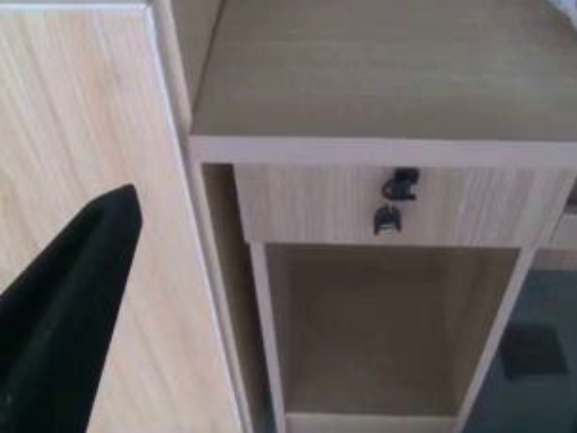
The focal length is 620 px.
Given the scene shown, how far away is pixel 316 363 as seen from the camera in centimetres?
98.9

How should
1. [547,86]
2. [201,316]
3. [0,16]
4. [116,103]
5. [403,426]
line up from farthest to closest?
[403,426], [201,316], [547,86], [116,103], [0,16]

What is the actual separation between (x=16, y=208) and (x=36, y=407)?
0.524 m

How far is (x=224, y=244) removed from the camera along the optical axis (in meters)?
0.635

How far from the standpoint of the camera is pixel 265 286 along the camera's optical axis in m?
0.679

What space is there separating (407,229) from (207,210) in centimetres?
18.6

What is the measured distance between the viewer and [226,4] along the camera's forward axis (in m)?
0.614

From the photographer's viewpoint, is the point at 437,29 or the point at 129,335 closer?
the point at 437,29

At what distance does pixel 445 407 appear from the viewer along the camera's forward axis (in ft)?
3.080

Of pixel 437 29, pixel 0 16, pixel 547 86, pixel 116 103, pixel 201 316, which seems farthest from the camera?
pixel 201 316

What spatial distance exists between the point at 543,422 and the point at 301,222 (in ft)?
2.337

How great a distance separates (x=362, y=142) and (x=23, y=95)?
10.12 inches

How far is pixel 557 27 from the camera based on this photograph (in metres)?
0.577

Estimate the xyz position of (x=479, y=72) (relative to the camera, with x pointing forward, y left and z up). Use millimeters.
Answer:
(535, -167, 124)

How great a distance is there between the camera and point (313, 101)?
51.3cm

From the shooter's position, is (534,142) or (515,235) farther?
(515,235)

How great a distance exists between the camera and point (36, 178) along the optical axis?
1.753ft

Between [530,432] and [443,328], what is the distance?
23.3 cm

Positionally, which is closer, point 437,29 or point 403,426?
point 437,29

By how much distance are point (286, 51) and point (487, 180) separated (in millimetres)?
211

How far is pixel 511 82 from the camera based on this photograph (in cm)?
52.4

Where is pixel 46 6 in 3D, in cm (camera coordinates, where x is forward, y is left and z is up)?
(41.5, 15.9, 13.8)

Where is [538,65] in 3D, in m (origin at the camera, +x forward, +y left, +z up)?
(0.539, -0.220, 0.133)
